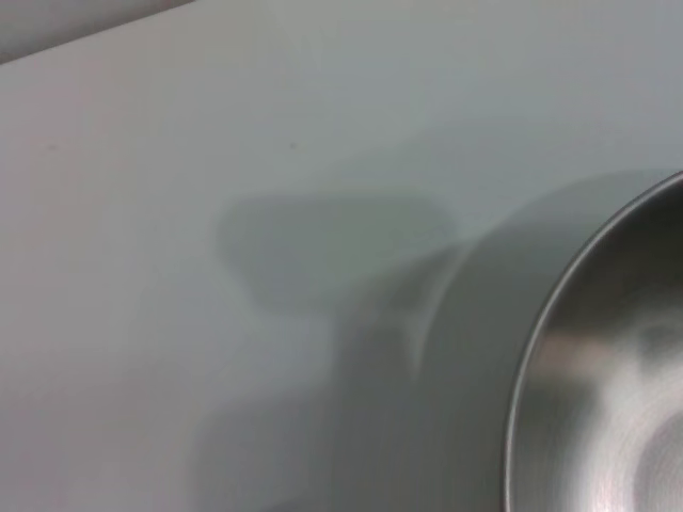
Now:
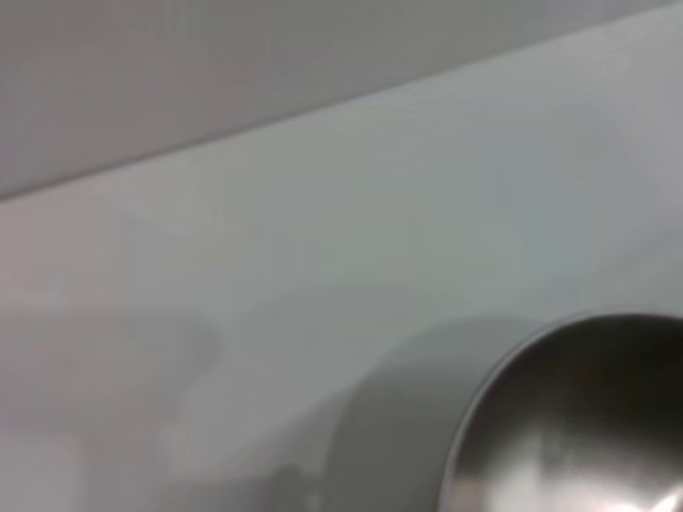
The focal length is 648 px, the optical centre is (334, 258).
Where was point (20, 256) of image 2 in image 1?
[309, 19]
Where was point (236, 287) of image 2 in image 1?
[512, 49]
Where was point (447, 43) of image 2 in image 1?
out of view
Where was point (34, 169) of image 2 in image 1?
out of view
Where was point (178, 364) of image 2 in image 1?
[454, 119]
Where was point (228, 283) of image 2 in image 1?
[504, 45]
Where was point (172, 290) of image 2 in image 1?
[447, 52]
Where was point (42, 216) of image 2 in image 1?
out of view
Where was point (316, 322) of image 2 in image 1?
[598, 85]
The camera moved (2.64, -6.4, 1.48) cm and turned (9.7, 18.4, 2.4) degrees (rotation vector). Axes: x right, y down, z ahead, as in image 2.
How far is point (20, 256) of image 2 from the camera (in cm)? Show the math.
Same point in image 1: (309, 19)
Lens distortion: small
Corrected for the turn = (309, 19) rotated by (-9.7, -18.4, -2.4) degrees = (88, 132)
Disparity in y = 132 - 256 = -124 px
Pixels from centre = 132 - 258 = -126 px
Depth = (focal length · move down - pixels from centre · move ahead) / disparity = (648 · (-6.4) - (-126) · 1.48) / (-124) = (-4147.2 - (-186.48)) / (-124) = -3960.72 / (-124) = 31.9 cm
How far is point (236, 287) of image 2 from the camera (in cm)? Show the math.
Same point in image 1: (512, 49)
Lens distortion: small
Corrected for the turn = (512, 49) rotated by (-9.7, -18.4, -2.4) degrees = (291, 168)
Disparity in y = 168 - 287 = -119 px
Pixels from centre = 168 - 258 = -90 px
Depth = (focal length · move down - pixels from centre · move ahead) / disparity = (648 · (-6.4) - (-90) · 1.48) / (-119) = (-4147.2 - (-133.2)) / (-119) = -4014 / (-119) = 33.7 cm
